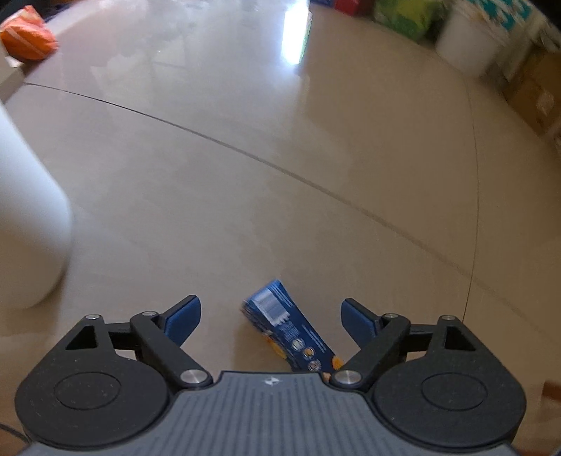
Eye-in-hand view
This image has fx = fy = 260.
How much farther off is pixel [480, 299] than the blue snack box near [290, 330] in inches? The range offset of pixel [480, 299] beyond the blue snack box near [290, 330] is 2.3 inches.
which is deeper pixel [158, 62] or pixel [218, 226] In terms of distance to the camera, between pixel [158, 62] and pixel [218, 226] the larger belongs to pixel [158, 62].
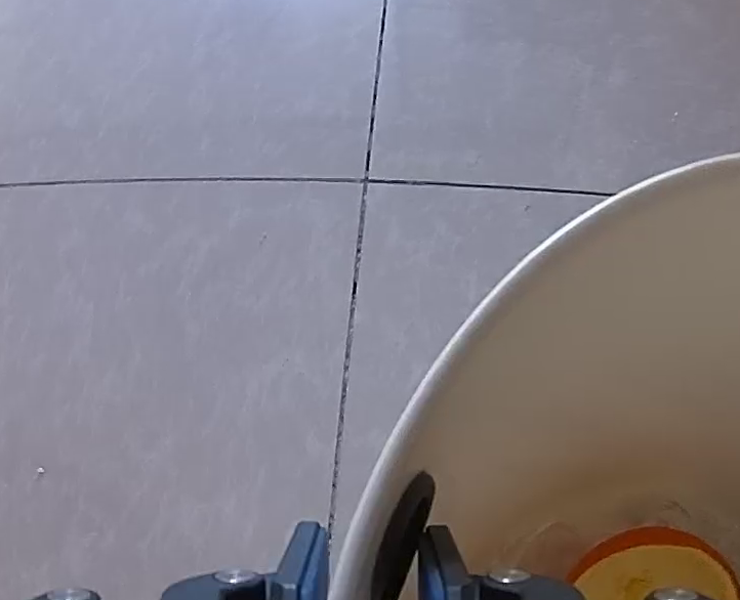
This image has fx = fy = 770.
which is deeper pixel [328, 349] or pixel [24, 105] In terms of distance to the camera, between pixel [328, 349] and pixel [24, 105] the larger belongs to pixel [24, 105].
